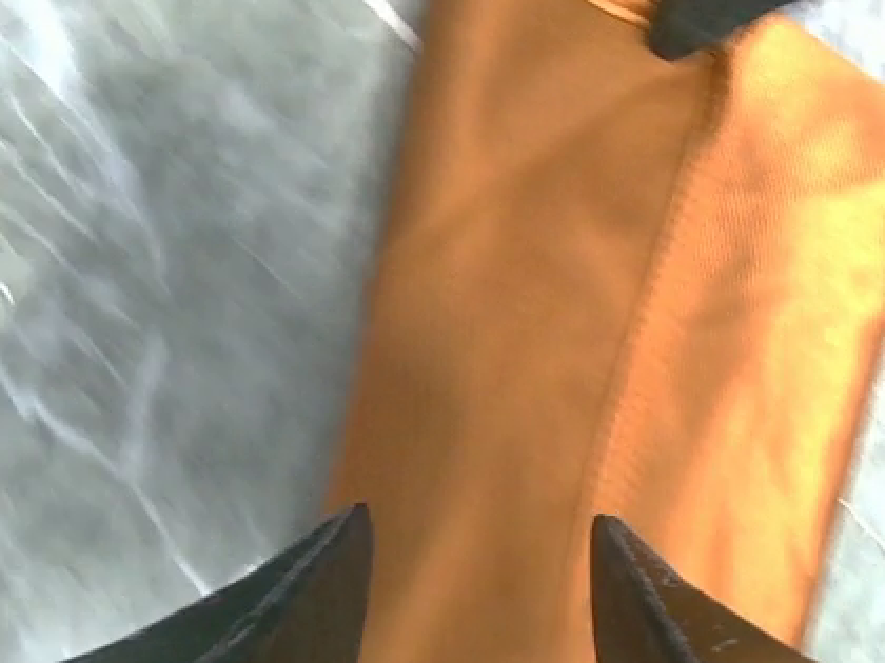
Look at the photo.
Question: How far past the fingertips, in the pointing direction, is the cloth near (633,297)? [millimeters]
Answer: ~84 mm

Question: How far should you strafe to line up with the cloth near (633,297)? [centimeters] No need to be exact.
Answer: 4 cm right

